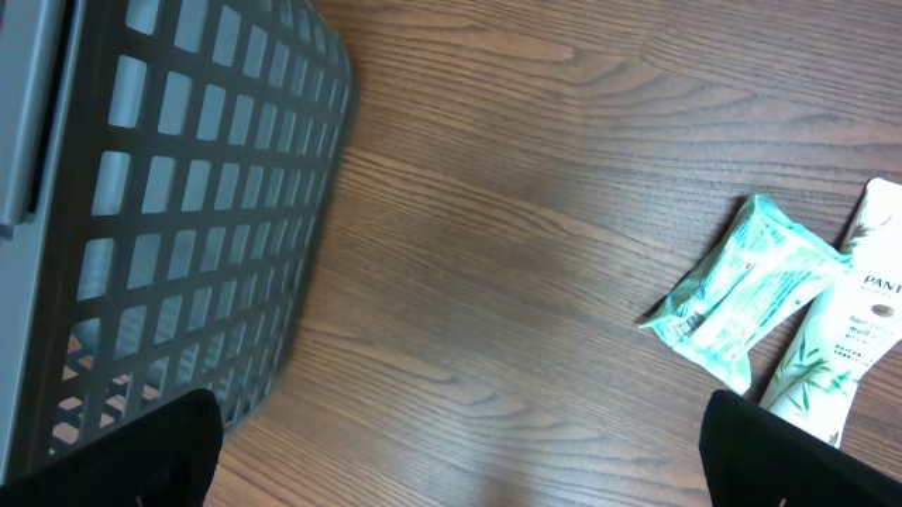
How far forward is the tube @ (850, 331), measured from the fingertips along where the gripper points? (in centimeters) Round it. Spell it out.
Nineteen centimetres
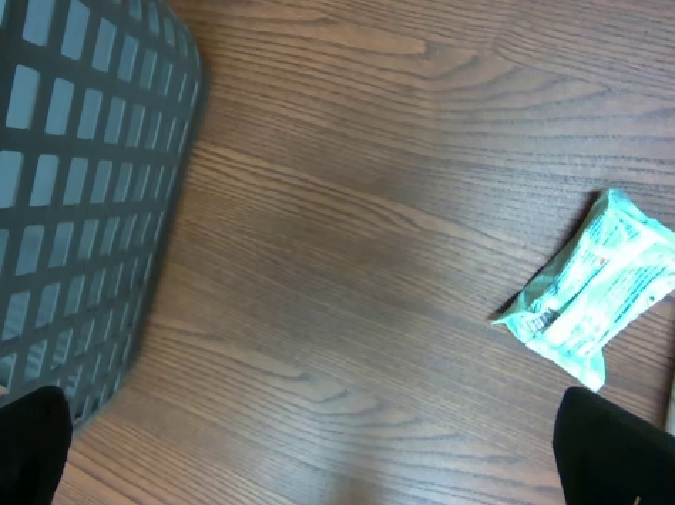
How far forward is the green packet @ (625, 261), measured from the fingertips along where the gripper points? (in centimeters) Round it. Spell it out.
Twenty centimetres
